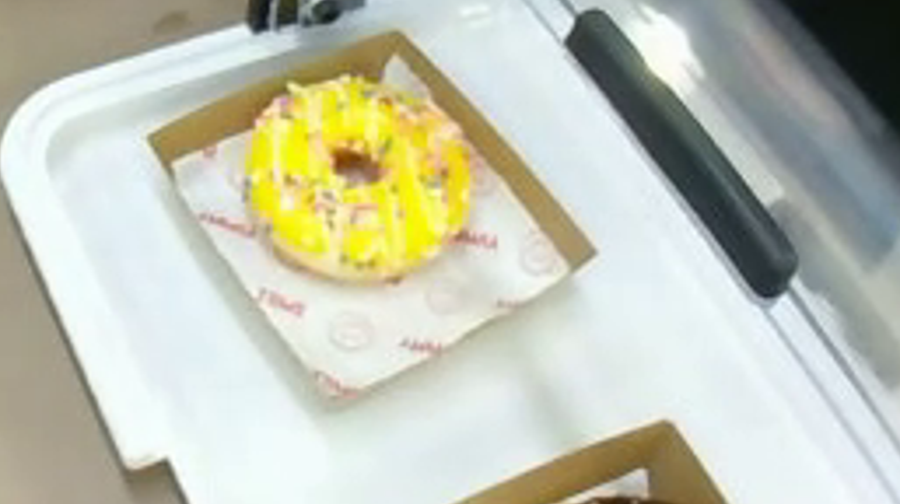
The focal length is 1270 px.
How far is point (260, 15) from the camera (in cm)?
54.8
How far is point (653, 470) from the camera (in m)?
0.445
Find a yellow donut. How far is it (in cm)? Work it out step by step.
Location: (355, 169)
Edge pixels: (246, 180), (467, 180)
Span in the image = 467 - 246 = 221 px
Actual span ≈ 9.0 cm
Depth = focal length * actual span / span in the image = 1270 * 9.0 / 221 = 51.7 cm
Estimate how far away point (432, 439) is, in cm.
47.2
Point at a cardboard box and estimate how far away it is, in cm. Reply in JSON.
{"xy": [649, 449], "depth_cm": 44.5}
